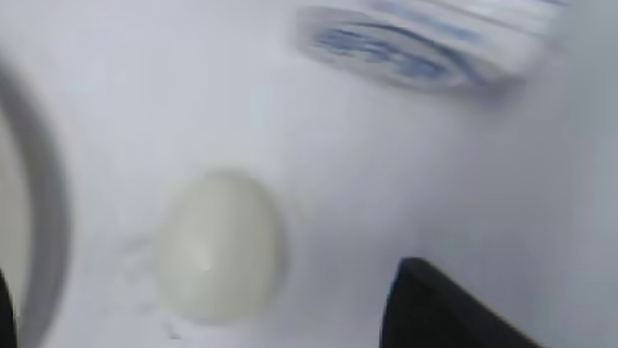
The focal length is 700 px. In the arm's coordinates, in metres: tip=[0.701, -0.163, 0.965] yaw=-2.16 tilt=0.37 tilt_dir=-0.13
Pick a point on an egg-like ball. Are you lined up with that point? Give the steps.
Egg-like ball: at (222, 246)
Where the gripper would land: (265, 193)
Error right in the picture ≈ -0.018 m
Error up in the picture ≈ -0.024 m
Picture right, in the arm's axes = (cos(yaw), sin(yaw)) = (cos(-2.16), sin(-2.16)) = (-0.556, -0.831)
Picture up, in the arm's axes = (-sin(yaw), cos(yaw)) = (0.831, -0.556)
Move = error right × picture right + error up × picture up = -0.018 × (-0.556, -0.831) + (-0.024) × (0.831, -0.556) = (-0.010, 0.028) m
Target = tip + move = (0.701, -0.163) + (-0.010, 0.028) = (0.691, -0.135) m
Length of the move = √((-0.010)² + 0.028²) = 0.030 m
Lined up (within 0.02 m)? 0.030 ≥ 0.02, so no
